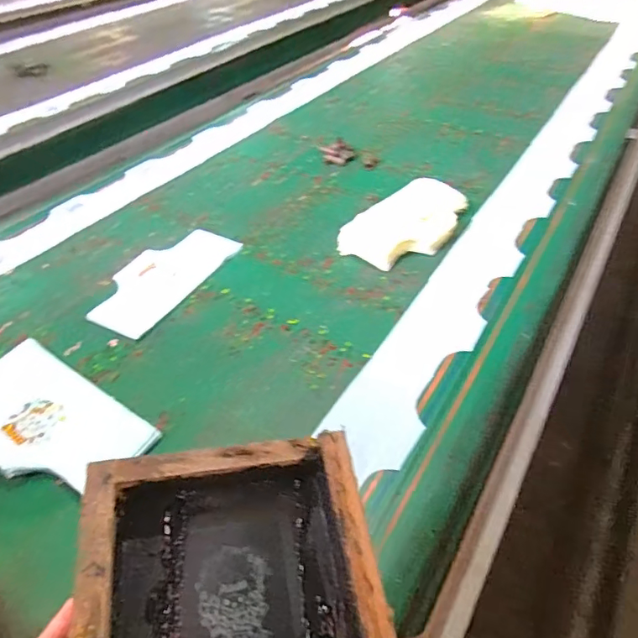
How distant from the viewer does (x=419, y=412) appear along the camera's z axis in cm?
77.7

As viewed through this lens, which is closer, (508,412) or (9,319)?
(508,412)

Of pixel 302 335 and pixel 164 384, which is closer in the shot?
pixel 164 384

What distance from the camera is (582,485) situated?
1.630 metres

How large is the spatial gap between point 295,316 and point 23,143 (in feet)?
4.764

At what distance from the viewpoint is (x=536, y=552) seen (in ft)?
5.238

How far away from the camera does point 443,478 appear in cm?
68.9

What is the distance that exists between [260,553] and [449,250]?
0.825 meters

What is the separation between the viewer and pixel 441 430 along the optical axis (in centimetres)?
75.1

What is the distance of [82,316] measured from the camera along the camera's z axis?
37.39 inches

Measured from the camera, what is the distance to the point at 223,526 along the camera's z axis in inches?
17.91

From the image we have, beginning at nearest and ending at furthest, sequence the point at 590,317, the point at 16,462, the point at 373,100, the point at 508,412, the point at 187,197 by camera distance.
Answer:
the point at 16,462, the point at 508,412, the point at 187,197, the point at 373,100, the point at 590,317

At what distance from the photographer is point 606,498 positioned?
5.247 feet

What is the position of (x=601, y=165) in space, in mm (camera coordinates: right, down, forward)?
(815, -442, 1425)

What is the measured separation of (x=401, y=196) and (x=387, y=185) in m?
0.157

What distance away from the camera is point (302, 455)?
466 mm

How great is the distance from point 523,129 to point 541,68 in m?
0.778

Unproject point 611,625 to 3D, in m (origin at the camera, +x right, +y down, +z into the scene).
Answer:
(0.822, 0.863, 1.389)

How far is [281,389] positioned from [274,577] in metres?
0.403

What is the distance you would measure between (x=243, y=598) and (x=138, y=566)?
0.096m

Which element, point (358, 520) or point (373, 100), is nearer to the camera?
point (358, 520)

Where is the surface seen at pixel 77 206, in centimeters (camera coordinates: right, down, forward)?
(-60.9, -28.5, 124.6)

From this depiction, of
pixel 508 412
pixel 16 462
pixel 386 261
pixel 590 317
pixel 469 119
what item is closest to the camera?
pixel 16 462
